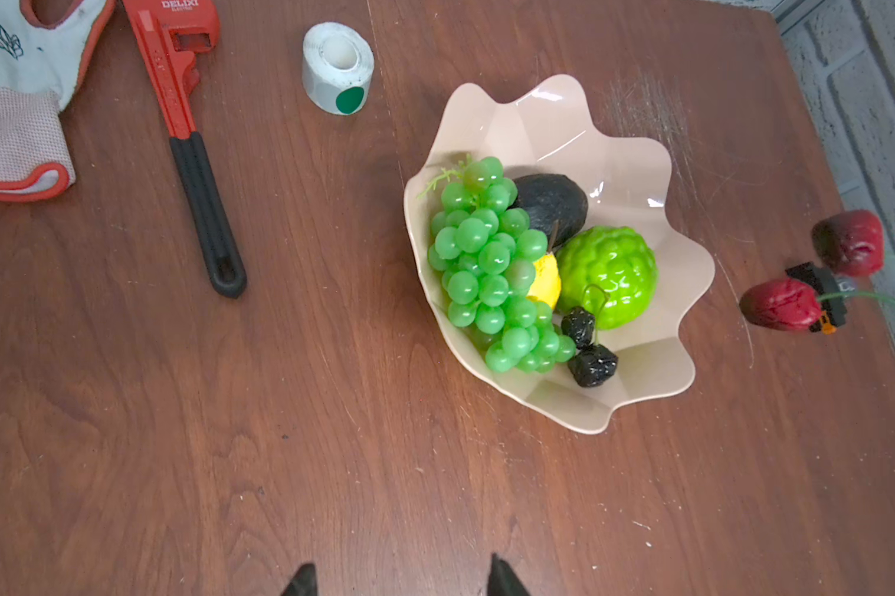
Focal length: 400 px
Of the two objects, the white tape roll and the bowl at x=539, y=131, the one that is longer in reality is the bowl.
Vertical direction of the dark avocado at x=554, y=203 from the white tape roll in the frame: down
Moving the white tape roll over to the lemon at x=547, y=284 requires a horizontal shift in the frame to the right.
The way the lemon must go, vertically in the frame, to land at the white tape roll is up.
